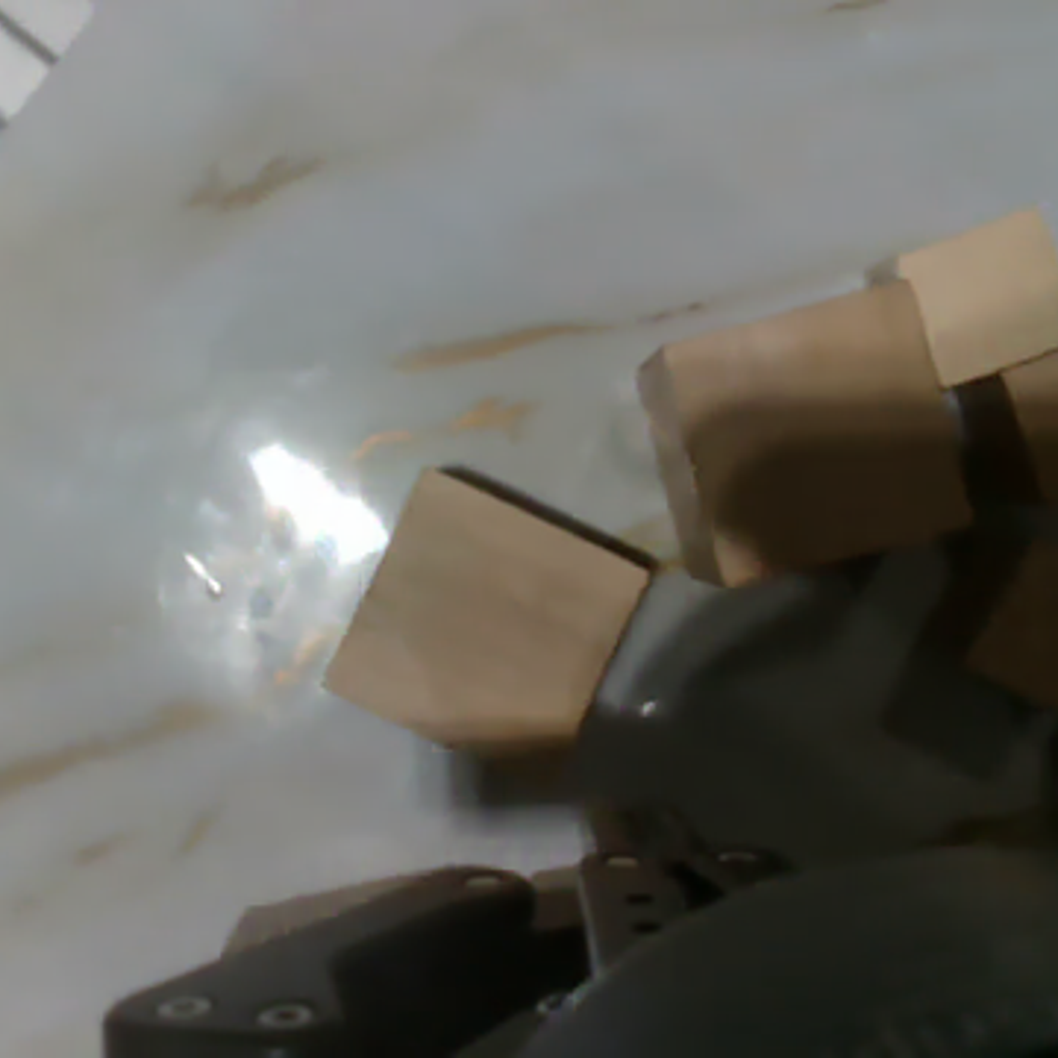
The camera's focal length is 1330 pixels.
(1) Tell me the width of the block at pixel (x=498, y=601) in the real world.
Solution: The block at pixel (x=498, y=601) is roughly 1.9 inches across.
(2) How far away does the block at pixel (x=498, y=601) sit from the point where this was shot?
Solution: The z-distance from the camera to the block at pixel (x=498, y=601) is 10.3 inches.
